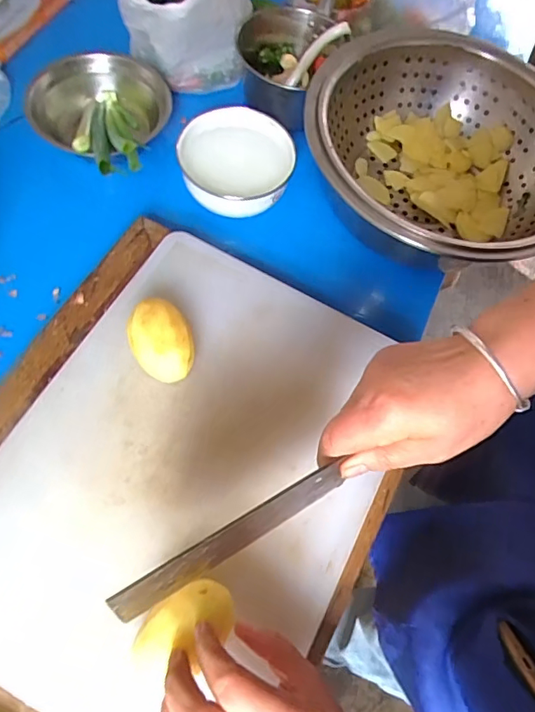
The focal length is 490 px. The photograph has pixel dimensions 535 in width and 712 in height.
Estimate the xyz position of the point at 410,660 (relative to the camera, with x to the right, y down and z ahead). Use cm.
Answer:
(14.3, 30.4, 49.0)

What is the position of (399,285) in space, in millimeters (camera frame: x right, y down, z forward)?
(161, -87, 602)

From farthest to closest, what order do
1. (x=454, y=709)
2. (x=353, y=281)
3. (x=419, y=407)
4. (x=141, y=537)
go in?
(x=353, y=281), (x=454, y=709), (x=141, y=537), (x=419, y=407)

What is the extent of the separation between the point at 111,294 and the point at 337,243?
0.911 feet

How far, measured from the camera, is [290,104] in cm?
61.4

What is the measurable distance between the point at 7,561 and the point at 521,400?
404mm

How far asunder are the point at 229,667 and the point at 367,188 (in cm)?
55.7

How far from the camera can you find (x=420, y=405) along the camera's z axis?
0.279 m

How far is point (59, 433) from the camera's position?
0.441 metres

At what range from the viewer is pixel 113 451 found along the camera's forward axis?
0.441 m

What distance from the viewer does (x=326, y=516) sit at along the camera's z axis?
435 millimetres

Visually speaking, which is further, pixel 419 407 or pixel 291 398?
pixel 291 398

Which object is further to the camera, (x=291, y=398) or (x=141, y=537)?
(x=291, y=398)

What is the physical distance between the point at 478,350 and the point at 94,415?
32.7cm

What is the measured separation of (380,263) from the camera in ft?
1.992

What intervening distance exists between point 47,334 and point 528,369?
0.424 metres

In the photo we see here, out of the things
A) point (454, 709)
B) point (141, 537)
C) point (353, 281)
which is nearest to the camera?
point (141, 537)

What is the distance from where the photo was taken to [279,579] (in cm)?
41.8

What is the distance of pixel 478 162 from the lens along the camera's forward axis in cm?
67.4

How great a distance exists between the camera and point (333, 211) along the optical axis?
60.9 centimetres

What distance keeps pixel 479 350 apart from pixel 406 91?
0.516 m

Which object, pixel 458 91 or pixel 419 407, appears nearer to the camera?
pixel 419 407

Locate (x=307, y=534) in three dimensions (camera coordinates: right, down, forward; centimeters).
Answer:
(3.5, 15.7, 43.3)
